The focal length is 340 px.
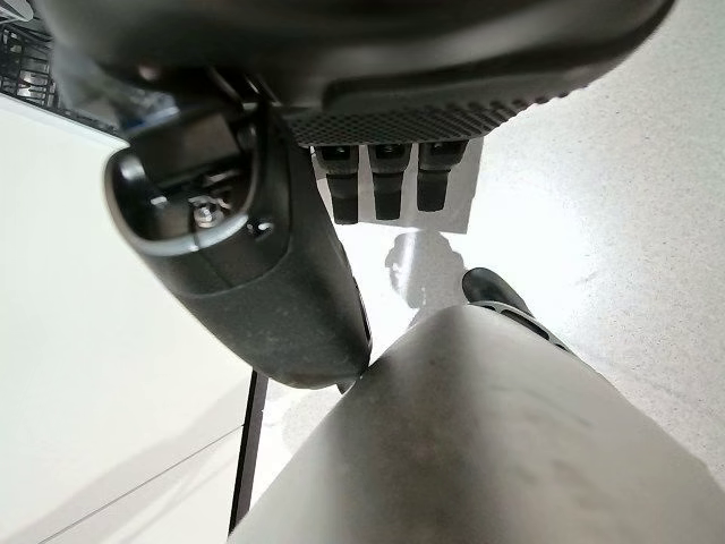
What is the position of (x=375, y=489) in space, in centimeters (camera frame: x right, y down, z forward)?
(0.2, 3.8, 6.4)

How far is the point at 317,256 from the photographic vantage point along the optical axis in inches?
2.63

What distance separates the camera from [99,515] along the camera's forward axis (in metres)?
0.408

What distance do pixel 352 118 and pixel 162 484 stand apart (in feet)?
2.005

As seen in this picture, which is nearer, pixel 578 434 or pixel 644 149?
pixel 578 434

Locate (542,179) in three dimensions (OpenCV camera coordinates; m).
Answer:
(0.308, -0.179, 0.590)

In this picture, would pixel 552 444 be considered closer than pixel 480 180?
Yes

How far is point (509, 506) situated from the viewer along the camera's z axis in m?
0.056

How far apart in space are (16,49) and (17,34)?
0.012 m

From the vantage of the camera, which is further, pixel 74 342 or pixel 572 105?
pixel 572 105

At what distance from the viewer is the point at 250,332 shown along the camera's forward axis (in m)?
0.073

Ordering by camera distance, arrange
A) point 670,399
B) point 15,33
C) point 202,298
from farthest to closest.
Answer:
point 670,399 → point 15,33 → point 202,298

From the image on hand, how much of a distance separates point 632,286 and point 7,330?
0.798 meters

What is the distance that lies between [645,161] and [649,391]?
36.8 cm

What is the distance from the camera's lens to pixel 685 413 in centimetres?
52.7

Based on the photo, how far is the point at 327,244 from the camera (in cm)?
7.1

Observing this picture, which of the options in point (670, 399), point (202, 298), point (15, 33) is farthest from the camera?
point (670, 399)

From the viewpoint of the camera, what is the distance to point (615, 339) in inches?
21.86

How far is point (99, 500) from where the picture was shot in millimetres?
406

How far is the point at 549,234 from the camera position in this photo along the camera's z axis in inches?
23.03

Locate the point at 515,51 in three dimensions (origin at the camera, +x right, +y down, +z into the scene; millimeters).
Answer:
(24, -36, 54)

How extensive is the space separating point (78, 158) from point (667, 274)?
80.7cm

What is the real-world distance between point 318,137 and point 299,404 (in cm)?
70.5
